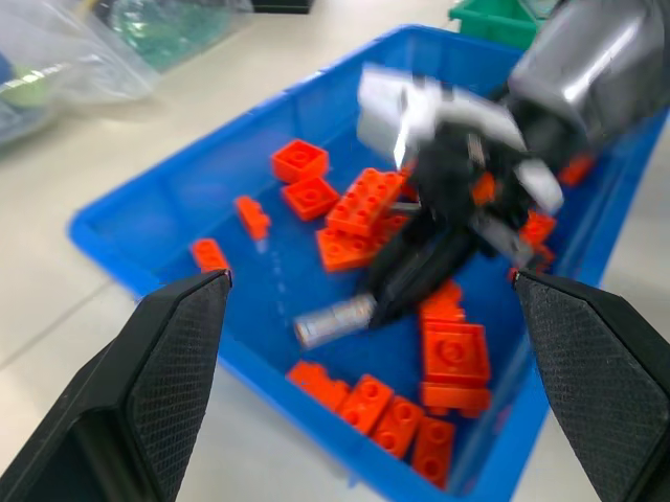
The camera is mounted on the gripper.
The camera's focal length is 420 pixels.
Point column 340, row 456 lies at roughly 13.4 cm from the camera.
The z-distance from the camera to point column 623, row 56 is 17.2 cm.
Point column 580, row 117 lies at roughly 18.1 cm from the camera.
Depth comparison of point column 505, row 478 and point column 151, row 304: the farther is point column 505, row 478.
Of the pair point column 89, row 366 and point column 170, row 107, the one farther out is point column 170, row 107.
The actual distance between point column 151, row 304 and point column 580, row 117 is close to 19.1 cm.
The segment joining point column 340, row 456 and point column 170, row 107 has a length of 36.8 cm.
